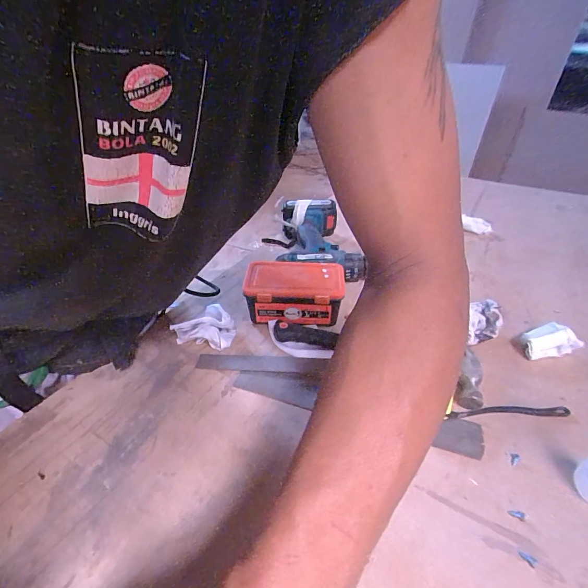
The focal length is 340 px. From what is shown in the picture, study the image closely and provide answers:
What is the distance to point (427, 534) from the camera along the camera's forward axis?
0.973ft

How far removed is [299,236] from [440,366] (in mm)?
487

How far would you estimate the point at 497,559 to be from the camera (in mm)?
282

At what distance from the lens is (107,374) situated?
435 mm

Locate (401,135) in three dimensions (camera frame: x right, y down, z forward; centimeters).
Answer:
(6.0, -8.9, 18.9)

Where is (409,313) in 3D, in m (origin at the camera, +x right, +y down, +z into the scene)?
(0.073, 0.012, 0.213)

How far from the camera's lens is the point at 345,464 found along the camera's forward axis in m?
0.179

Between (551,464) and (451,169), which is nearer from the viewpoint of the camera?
(451,169)

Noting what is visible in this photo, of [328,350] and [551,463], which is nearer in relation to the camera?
[551,463]

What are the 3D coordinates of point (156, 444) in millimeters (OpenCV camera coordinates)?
(-148, 162, 365)

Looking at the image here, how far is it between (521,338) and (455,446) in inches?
7.78

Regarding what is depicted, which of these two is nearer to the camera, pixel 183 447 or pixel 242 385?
pixel 183 447

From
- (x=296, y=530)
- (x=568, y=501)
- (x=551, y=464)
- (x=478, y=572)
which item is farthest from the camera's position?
(x=551, y=464)

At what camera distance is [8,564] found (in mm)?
284

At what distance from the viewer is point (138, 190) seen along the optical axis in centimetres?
22.8

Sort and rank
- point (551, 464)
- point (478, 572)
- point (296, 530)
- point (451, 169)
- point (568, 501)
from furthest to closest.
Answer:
point (551, 464) → point (568, 501) → point (478, 572) → point (451, 169) → point (296, 530)

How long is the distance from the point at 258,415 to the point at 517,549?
265mm

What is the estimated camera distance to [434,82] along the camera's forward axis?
18.7 cm

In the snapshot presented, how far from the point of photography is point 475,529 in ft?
0.981

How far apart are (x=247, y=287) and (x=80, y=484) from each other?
285 millimetres

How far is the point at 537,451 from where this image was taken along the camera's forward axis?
35.8 centimetres

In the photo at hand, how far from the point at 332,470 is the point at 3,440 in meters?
0.392

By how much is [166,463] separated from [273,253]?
0.431m
